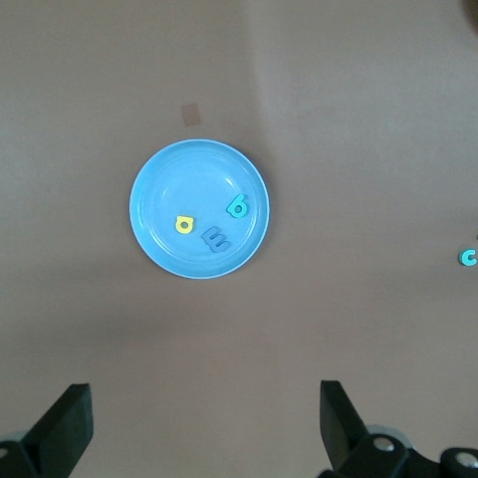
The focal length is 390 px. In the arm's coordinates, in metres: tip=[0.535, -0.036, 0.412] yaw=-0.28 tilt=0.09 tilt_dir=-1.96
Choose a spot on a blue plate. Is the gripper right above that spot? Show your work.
Blue plate: at (199, 201)
Going straight down, the gripper lands at: (227, 236)
Error right in the picture ~ -0.039 m
Error up in the picture ~ 0.053 m
Picture right, in the arm's axes = (cos(yaw), sin(yaw)) = (cos(-0.28), sin(-0.28)) = (0.961, -0.276)
Picture up, in the arm's axes = (-sin(yaw), cos(yaw)) = (0.276, 0.961)
Move = error right * picture right + error up * picture up = -0.039 * (0.961, -0.276) + 0.053 * (0.276, 0.961) = (-0.023, 0.062) m
Goal = tip + move = (0.535, -0.036) + (-0.023, 0.062) = (0.512, 0.026) m
Distance to move = sqrt((-0.023)**2 + 0.062**2) = 0.066 m
Lined up (within 0.02 m)? 0.066 >= 0.02, so no
